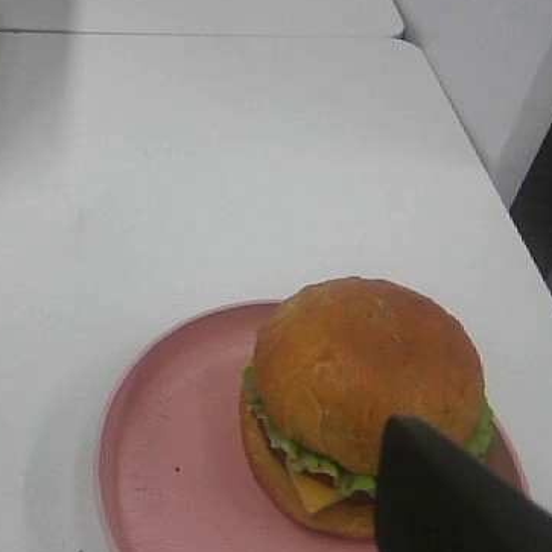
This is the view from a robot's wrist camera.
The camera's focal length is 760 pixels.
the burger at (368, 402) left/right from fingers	right by 84 mm
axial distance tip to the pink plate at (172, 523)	194 mm
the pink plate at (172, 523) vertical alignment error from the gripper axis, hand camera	down by 173 mm
